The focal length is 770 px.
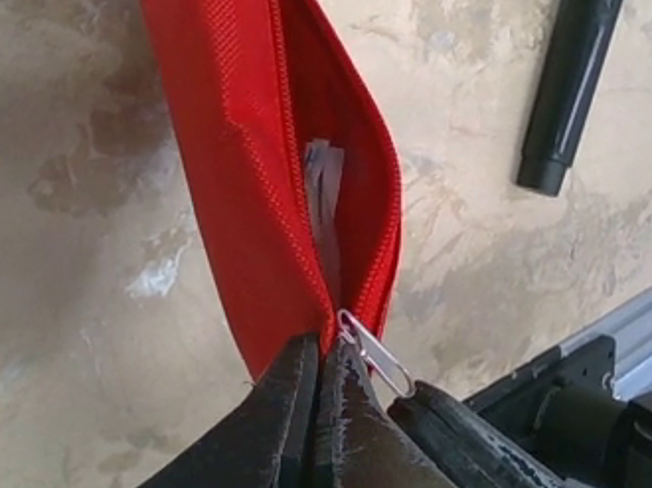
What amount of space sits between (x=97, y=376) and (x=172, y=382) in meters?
0.036

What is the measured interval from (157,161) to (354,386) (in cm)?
21.5

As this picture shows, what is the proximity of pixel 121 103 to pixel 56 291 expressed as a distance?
7.4cm

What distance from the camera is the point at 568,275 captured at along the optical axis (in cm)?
56.2

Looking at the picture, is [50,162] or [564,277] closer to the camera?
[50,162]

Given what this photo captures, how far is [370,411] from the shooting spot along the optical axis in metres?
0.103

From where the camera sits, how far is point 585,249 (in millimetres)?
575

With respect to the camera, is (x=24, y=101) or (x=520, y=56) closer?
(x=24, y=101)

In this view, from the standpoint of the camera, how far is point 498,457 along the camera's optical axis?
6.22 inches

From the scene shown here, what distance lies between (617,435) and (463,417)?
1.241 feet

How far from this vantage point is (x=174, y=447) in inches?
13.50

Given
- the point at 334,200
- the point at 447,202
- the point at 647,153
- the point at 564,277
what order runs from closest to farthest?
the point at 334,200, the point at 447,202, the point at 564,277, the point at 647,153

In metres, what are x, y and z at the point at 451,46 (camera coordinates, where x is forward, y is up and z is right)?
(0.420, 0.109, 0.070)

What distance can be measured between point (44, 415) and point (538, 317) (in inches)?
14.00

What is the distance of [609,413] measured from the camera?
0.504 m

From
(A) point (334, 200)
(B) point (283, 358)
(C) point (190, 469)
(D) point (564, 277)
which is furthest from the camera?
(D) point (564, 277)

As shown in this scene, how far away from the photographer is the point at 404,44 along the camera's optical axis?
0.395 m

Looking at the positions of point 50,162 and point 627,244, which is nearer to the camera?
point 50,162

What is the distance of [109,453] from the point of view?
321 millimetres

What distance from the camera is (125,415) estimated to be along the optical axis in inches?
12.69

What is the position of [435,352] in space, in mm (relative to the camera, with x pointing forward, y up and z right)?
(464, -65, 66)

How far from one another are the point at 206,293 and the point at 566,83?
0.271m

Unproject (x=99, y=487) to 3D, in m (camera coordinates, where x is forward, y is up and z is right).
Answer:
(0.320, -0.099, -0.092)
